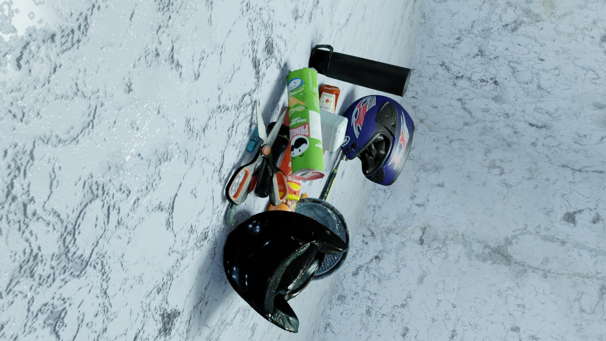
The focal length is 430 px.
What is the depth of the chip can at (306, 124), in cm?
92.0
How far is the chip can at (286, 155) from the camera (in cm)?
100.3
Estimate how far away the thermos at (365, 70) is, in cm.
105.0
